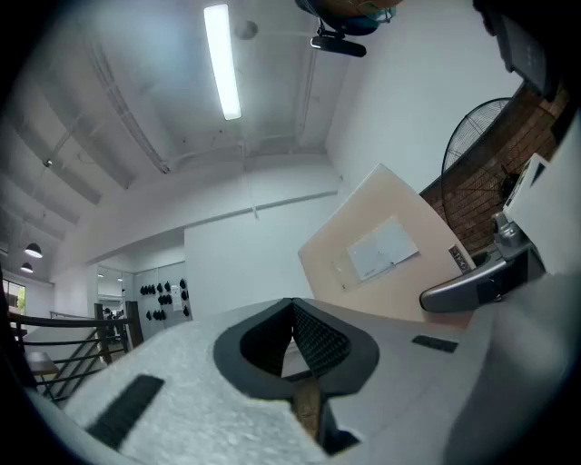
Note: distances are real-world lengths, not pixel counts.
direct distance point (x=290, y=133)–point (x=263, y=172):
0.82 metres.
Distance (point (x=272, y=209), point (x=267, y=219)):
0.17 metres.
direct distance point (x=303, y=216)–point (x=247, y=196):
0.84 metres.
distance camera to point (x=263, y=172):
2.03 metres.
